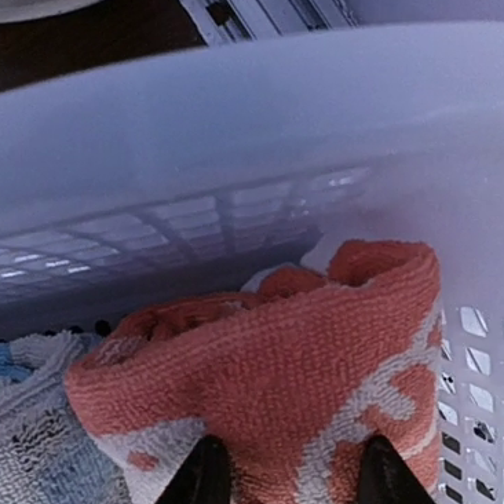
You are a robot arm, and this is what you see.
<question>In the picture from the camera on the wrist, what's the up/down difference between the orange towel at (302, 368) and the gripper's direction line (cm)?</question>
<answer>up by 2.5</answer>
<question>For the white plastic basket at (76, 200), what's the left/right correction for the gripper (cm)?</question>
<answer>left by 2.3</answer>
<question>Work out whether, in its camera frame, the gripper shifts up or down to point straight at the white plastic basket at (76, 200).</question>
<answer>up</answer>
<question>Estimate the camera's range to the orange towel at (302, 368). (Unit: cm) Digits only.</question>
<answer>8.4</answer>
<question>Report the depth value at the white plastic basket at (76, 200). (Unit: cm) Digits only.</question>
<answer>4.4</answer>
